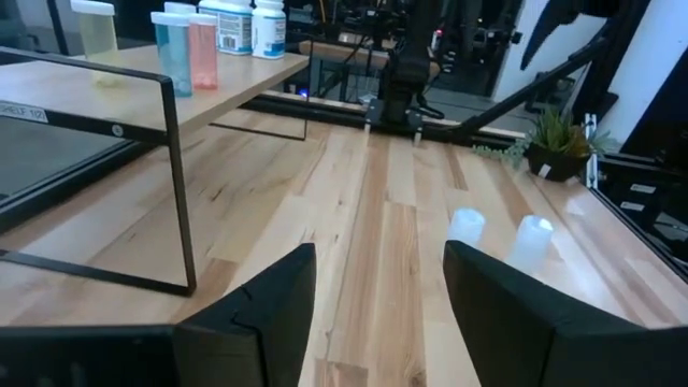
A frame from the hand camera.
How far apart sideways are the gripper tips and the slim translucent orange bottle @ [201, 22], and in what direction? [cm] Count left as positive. 13.5
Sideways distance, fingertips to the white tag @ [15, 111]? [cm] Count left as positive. 23.2
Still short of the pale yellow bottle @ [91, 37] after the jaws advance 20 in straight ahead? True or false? False
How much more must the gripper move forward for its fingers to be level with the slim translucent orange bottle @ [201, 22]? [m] 0.229
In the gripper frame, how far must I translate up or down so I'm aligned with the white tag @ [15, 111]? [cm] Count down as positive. -3.1
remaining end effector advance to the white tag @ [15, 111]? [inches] 5.5
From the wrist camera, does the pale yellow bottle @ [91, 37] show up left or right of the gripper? left
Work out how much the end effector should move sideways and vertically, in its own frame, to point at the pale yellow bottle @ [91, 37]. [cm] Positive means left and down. (21.1, -8.1)
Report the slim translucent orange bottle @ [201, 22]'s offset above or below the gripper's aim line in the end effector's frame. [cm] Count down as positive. -9.5
